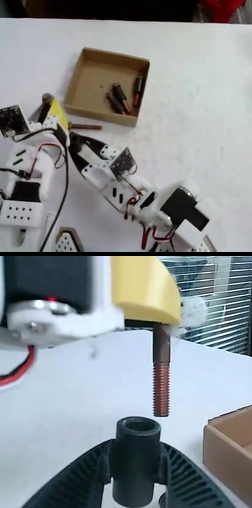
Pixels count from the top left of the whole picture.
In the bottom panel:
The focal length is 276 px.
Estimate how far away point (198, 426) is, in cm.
27.6
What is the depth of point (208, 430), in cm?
20.4
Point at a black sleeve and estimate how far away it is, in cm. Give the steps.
Pixel: (137, 462)
Opposite edges: (131, 507), (138, 416)
Size in the image = √((138 - 131)² + (507 - 416)²) = 91 px
Real size ≈ 4.1 cm
Depth = focal length × real size / size in the image = 276 × 4.1 / 91 = 12.4 cm
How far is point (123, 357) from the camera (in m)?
0.45
